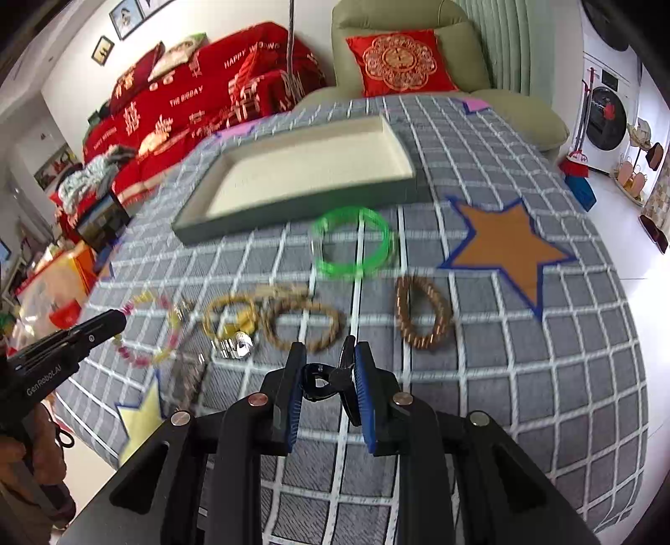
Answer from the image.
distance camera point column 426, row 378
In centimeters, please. Roughly 15 cm from the viewpoint.
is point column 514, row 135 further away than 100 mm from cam Yes.
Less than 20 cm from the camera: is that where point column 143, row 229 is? No.
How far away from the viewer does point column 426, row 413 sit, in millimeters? Its depth is about 64 mm.
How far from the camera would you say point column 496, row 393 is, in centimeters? 13 cm from the camera.
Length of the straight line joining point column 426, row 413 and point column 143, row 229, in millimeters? Just about 494 mm.
